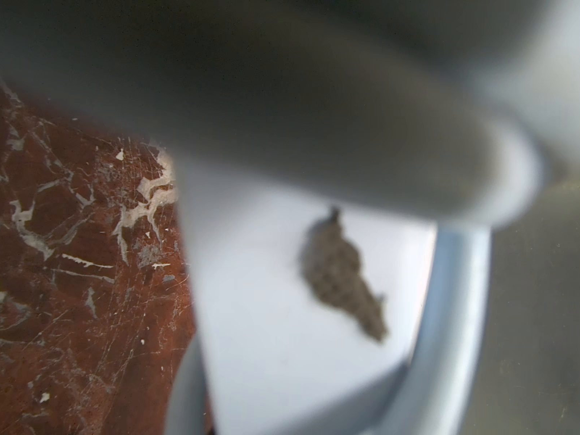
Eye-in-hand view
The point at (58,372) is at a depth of 0.194 meters.
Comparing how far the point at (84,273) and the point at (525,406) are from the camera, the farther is the point at (525,406).
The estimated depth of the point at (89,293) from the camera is 0.199 meters.
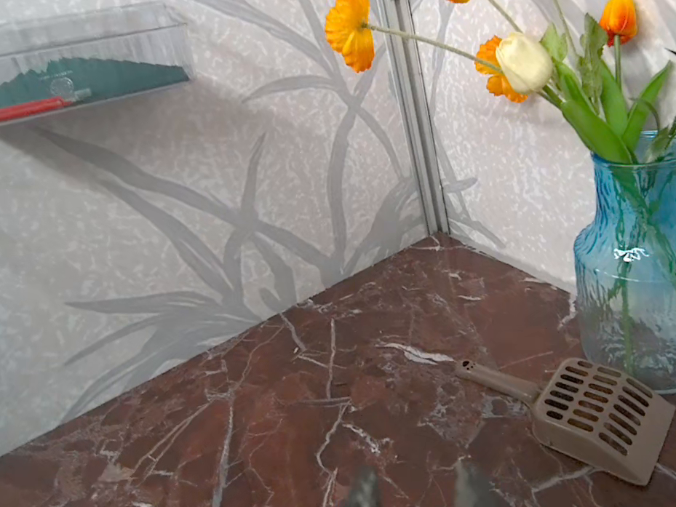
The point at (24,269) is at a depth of 0.627 meters.
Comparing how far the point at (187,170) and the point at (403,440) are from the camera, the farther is the point at (187,170).
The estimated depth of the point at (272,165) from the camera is 0.701 meters.
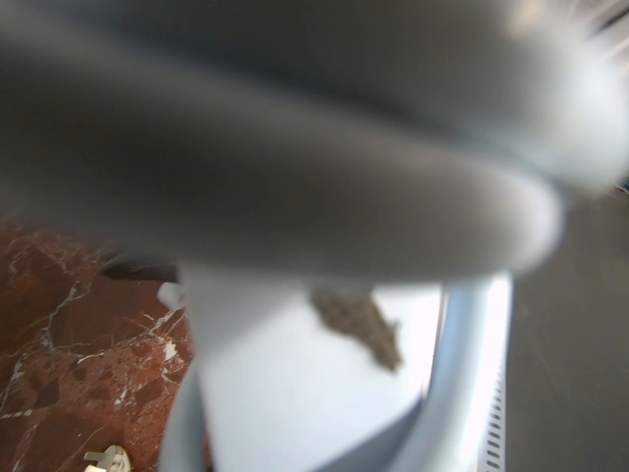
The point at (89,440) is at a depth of 0.303 meters.
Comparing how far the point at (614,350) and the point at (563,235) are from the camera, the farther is the point at (563,235).
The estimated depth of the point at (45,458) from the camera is 0.291 meters.
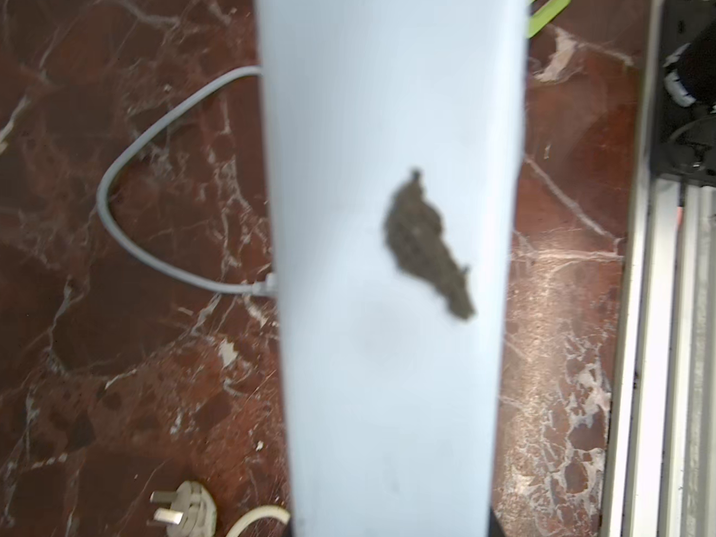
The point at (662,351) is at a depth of 0.299 meters.
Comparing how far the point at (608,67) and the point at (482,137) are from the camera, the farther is the point at (608,67).
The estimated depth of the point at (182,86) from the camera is 0.387 meters.
